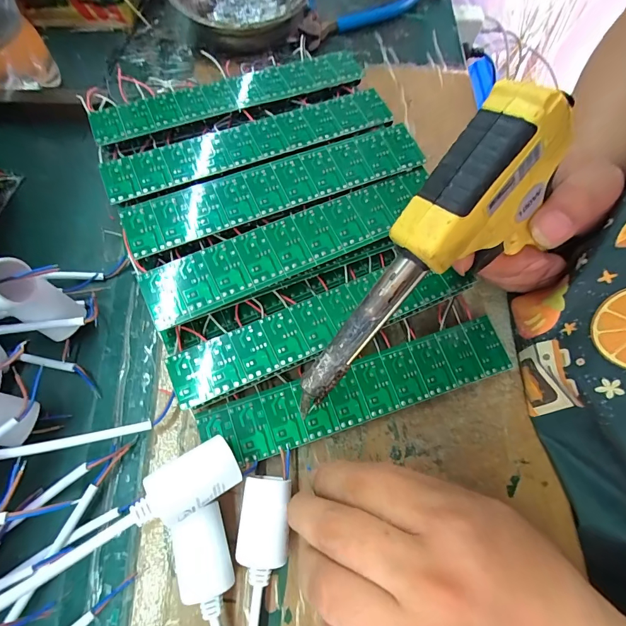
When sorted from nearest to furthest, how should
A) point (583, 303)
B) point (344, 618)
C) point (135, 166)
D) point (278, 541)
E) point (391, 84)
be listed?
point (344, 618)
point (278, 541)
point (583, 303)
point (135, 166)
point (391, 84)

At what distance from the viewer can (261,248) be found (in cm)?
23.2

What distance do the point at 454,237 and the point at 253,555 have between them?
183 millimetres

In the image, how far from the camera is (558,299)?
0.723 feet

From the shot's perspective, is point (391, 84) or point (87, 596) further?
point (391, 84)

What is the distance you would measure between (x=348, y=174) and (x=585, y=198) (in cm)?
13.4

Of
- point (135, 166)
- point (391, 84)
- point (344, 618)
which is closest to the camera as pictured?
point (344, 618)

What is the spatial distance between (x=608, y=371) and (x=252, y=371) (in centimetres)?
19.2

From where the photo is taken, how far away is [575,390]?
8.06 inches

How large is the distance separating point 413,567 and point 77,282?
0.269m

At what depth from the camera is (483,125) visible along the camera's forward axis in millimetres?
162

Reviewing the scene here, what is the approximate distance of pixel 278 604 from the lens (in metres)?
0.195

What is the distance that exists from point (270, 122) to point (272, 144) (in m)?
0.020

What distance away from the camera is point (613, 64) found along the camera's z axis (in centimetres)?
30.3

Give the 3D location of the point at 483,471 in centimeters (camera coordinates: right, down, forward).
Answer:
(10.7, 10.1, 22.9)

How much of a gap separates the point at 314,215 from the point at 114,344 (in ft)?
0.533

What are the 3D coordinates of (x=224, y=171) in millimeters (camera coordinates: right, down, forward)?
(-58, -92, 249)

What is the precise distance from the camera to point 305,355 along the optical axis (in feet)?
0.726

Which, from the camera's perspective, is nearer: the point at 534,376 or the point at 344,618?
the point at 344,618

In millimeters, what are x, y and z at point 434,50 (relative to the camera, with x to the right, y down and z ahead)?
(121, -260, 390)

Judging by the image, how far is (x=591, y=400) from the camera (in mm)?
197

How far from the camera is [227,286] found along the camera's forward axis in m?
0.222

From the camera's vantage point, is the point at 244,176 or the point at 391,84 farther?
the point at 391,84
